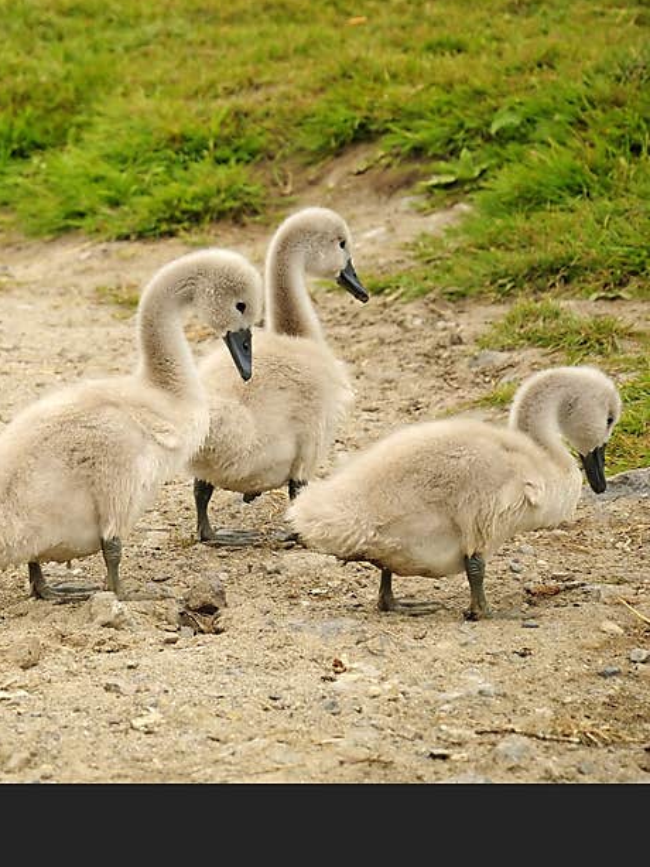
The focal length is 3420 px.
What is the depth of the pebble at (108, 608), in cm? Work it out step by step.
Opposite edges: (87, 610), (127, 610)
Physical size ≈ 13.8 cm
Apparent size = 127 - 87 = 40 px
Distance from the camera = focal length × physical size / apparent size = 3420 × 13.8 / 40 = 1179.9 cm
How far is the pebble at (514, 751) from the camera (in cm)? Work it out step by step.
Opposite edges: (493, 749), (536, 749)
Physical size ≈ 11.8 cm
Apparent size = 536 - 493 = 43 px
Distance from the camera = focal length × physical size / apparent size = 3420 × 11.8 / 43 = 938.5 cm
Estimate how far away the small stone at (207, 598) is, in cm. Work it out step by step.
Opposite edges: (181, 602), (226, 602)
Physical size ≈ 15.9 cm
Apparent size = 226 - 181 = 45 px
Distance from the camera = focal length × physical size / apparent size = 3420 × 15.9 / 45 = 1208.4 cm
